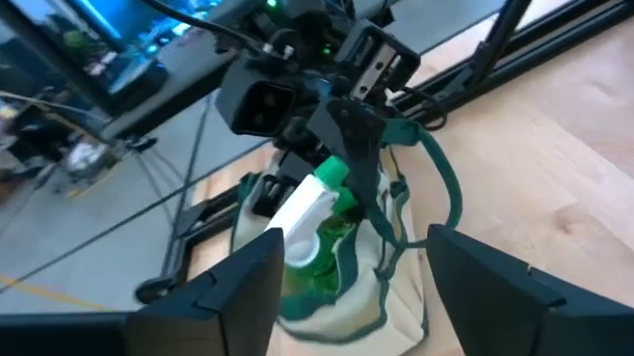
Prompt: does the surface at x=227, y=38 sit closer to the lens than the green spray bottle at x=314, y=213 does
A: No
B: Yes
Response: A

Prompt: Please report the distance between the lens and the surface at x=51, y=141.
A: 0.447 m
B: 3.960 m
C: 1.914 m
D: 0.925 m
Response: B

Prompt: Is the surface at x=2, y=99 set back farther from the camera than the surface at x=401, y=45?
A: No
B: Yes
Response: B

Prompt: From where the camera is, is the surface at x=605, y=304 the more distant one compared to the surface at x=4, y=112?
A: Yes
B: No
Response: B

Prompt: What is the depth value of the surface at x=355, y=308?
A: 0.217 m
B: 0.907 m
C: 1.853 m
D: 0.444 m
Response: A

